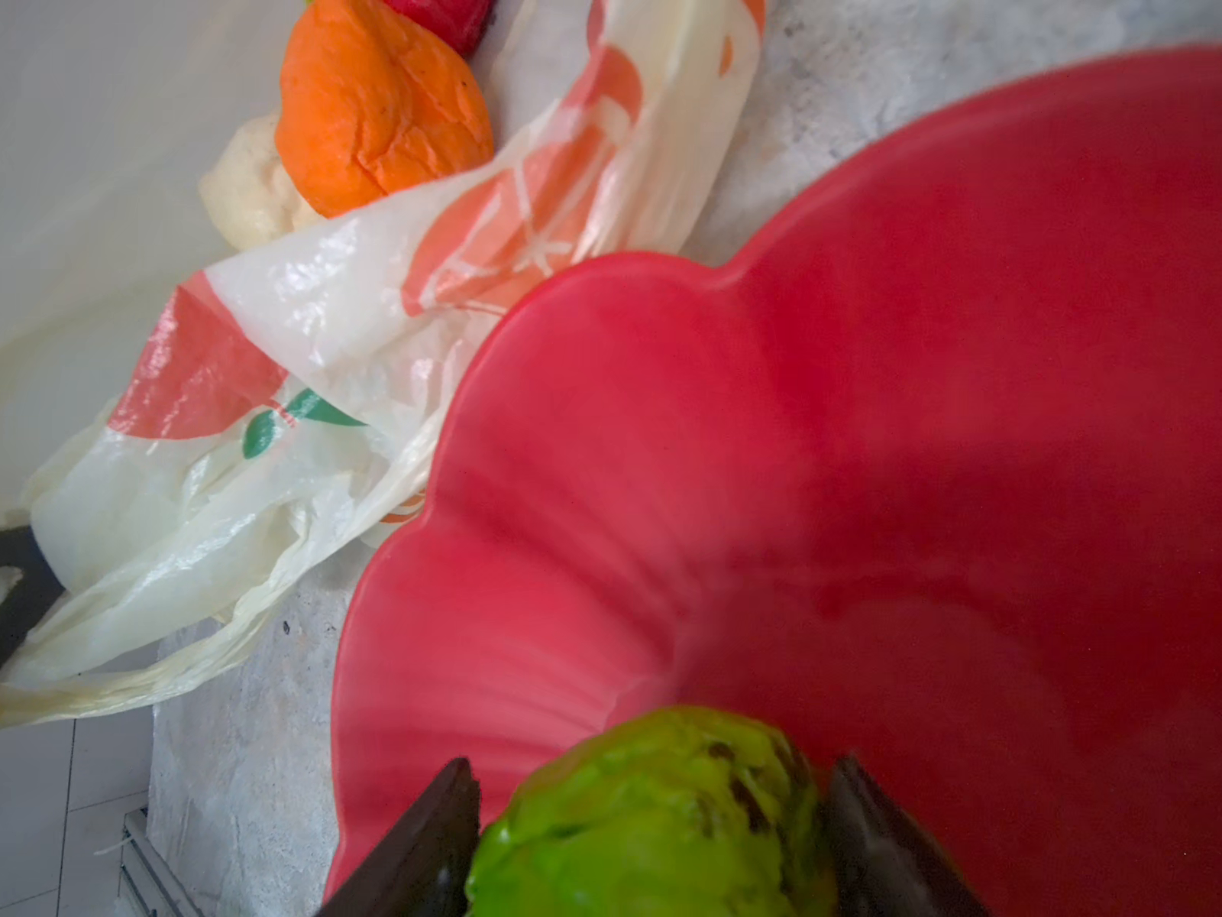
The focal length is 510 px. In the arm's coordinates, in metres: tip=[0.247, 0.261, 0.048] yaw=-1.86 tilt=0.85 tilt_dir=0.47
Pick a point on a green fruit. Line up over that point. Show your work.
Green fruit: at (658, 819)
Spot straight below the gripper: (658, 776)
Error right in the image ≈ 0.017 m
Error up in the image ≈ 0.005 m (as if seen from straight overhead; perspective puts the point's pixel below the landing spot)
Image right, in the arm's axes = (cos(yaw), sin(yaw)) = (cos(-1.86), sin(-1.86)) = (-0.285, -0.958)
Image up, in the arm's axes = (-sin(yaw), cos(yaw)) = (0.958, -0.285)
Move = error right × image right + error up × image up = 0.017 × (-0.285, -0.958) + 0.005 × (0.958, -0.285) = (0.000, -0.018) m
New position = tip + move = (0.247, 0.261) + (0.000, -0.018) = (0.247, 0.243) m
Length of the move = √(0.000² + (-0.018)²) = 0.018 m
Lined up already (within 0.02 m)? 0.018 < 0.02, so yes
